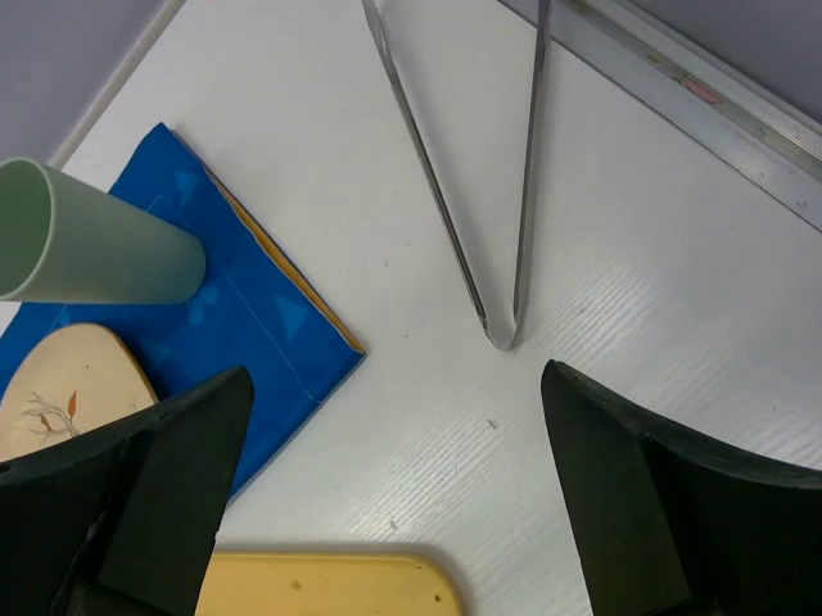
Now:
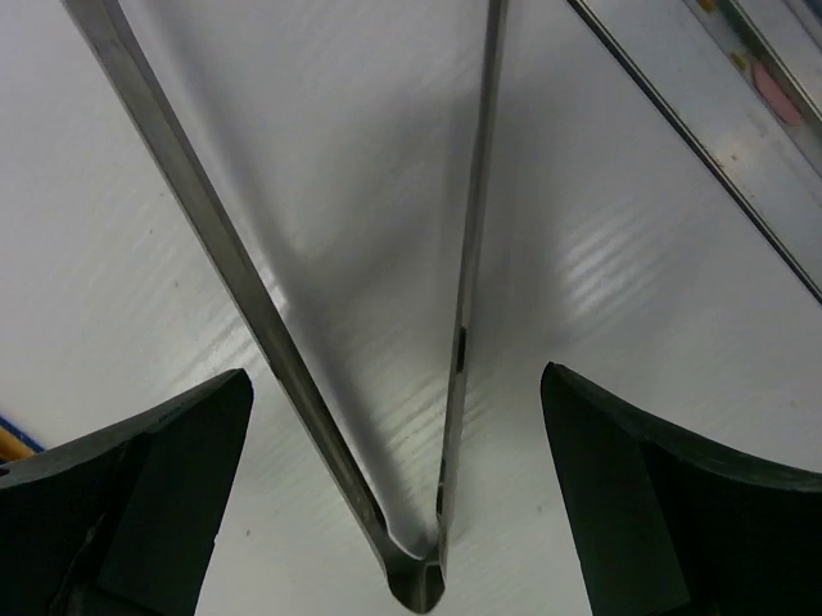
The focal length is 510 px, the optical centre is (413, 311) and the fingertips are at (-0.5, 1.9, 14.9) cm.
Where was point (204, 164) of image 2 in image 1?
[423, 142]
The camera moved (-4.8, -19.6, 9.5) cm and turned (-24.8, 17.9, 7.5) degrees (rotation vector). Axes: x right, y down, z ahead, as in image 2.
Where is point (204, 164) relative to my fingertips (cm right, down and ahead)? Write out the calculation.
Same point in image 1: (423, 142)
Lens distortion: small
Corrected for the turn = (423, 142) rotated by (24.8, -17.9, -7.5) degrees = (184, -178)
Disparity in y = -178 - 164 = -342 px
Pixels from centre = -178 - 311 = -489 px
Depth = (focal length * move down - pixels from centre * move ahead) / disparity = (510 * (-19.6) - (-489) * 9.5) / (-342) = (-9996 - (-4645.5)) / (-342) = -5350.5 / (-342) = 15.6 cm
Right of the camera = (x - centre x) * depth / focal length = (204 - 413) * 15.6 / 510 = -6.4 cm
Down from the camera = (y - centre y) * depth / focal length = (164 - 311) * 15.6 / 510 = -4.5 cm
From the fingertips = (right, down, depth) - fingertips = (-6.4, -4.5, 15.6) - (-0.5, 1.9, 14.9) = (-5.9, -6.4, 0.7) cm
If I closed now, would that point be between the fingertips? no
